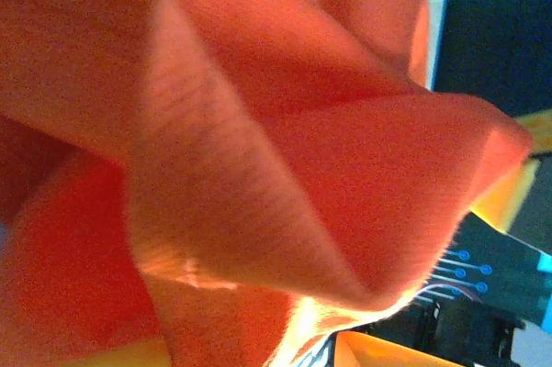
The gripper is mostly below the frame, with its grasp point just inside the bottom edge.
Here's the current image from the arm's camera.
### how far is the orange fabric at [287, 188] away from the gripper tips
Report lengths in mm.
45

